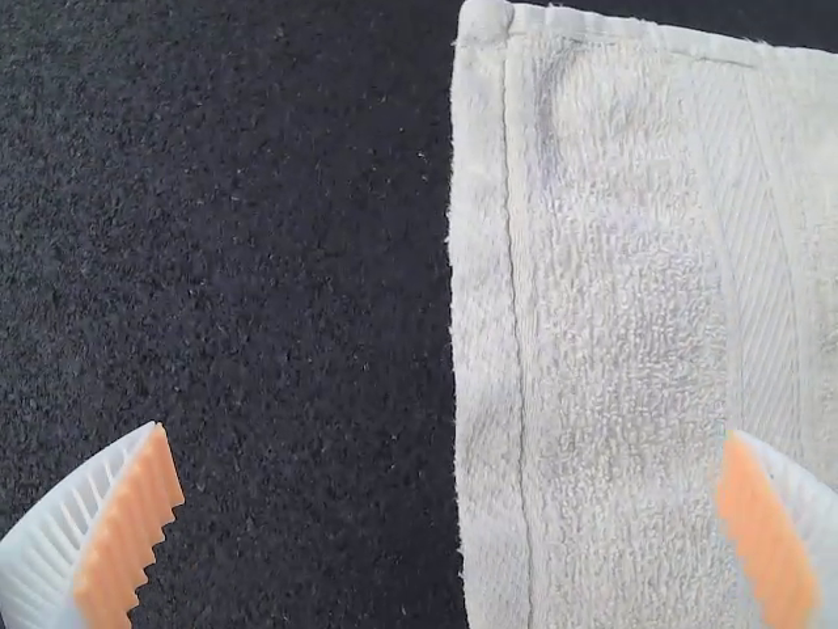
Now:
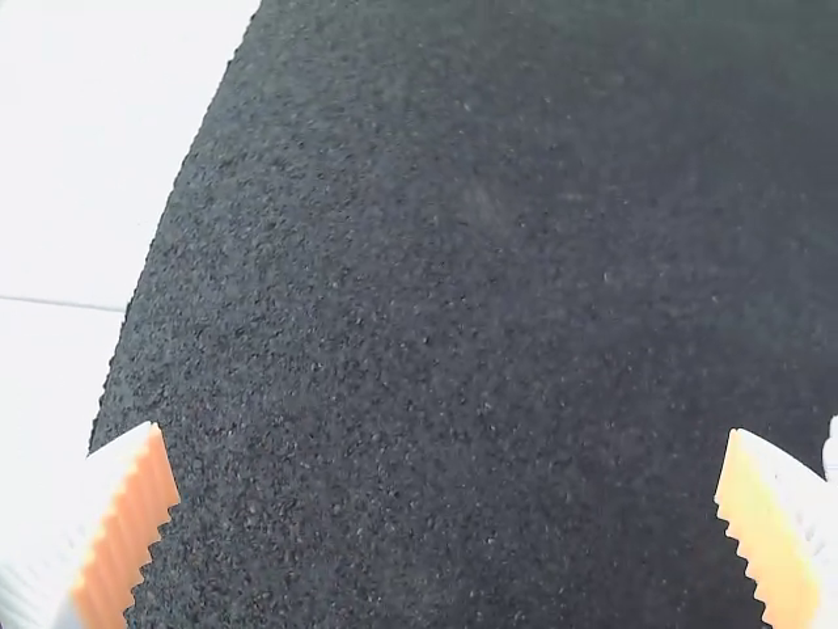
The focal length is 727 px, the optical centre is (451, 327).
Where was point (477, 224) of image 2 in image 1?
[61, 391]
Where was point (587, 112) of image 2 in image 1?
[220, 125]
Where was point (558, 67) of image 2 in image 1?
[189, 45]
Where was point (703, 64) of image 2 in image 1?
out of view
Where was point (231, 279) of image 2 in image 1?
out of view
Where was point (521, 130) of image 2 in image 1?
[118, 193]
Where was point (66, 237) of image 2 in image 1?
out of view
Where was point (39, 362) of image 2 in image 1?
out of view
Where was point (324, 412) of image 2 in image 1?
out of view
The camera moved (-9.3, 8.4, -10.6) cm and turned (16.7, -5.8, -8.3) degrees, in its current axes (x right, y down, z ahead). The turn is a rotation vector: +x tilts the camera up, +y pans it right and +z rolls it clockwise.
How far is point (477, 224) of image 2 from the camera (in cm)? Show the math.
In image 1: (61, 391)
Lens distortion: too large to triangulate
Estimated depth: about 25.7 cm
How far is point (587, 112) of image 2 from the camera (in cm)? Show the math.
In image 1: (220, 125)
Lens distortion: too large to triangulate
Estimated depth: about 28.7 cm
